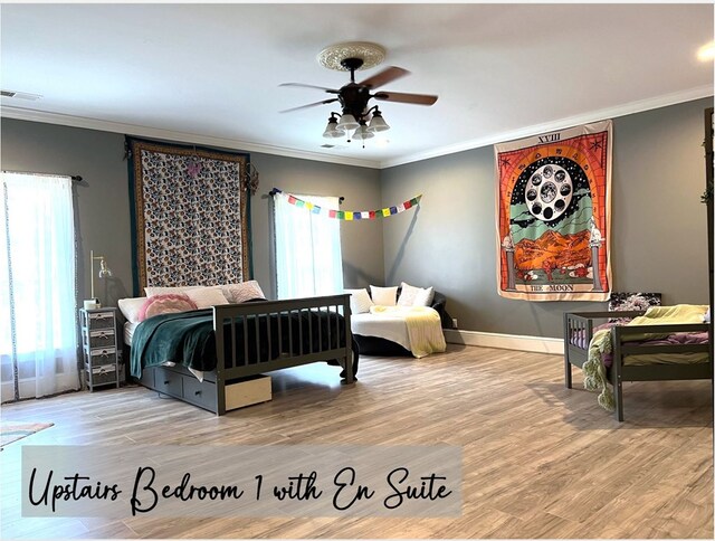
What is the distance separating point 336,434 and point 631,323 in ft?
8.60

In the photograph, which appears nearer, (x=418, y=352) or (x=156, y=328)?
(x=156, y=328)

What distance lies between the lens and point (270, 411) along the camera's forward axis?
3953 millimetres

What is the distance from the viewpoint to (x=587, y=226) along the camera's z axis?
559 centimetres

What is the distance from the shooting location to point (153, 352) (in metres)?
4.43

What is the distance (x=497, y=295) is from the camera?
21.2 feet

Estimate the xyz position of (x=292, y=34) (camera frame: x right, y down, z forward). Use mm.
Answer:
(-421, -1522, 3326)

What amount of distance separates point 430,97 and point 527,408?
7.83 ft

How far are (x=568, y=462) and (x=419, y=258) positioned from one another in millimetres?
4696

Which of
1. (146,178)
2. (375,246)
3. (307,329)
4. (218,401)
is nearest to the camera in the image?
(218,401)

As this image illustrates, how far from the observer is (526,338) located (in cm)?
618

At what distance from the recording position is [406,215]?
7539 mm

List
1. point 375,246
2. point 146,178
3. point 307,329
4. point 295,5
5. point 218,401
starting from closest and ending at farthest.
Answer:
point 295,5
point 218,401
point 307,329
point 146,178
point 375,246

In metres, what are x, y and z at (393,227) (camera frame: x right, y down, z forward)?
(0.54, -0.64, 7.72)

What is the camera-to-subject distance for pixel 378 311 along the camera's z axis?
22.2ft

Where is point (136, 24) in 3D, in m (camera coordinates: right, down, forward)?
(-1.34, -1.49, 3.13)

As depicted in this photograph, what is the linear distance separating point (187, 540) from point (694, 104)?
5.42 m

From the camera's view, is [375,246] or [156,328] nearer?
[156,328]

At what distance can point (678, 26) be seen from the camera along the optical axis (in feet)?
11.2

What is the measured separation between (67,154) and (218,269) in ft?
6.31

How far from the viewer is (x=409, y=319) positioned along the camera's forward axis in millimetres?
6137

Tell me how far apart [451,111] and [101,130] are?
3.56 meters
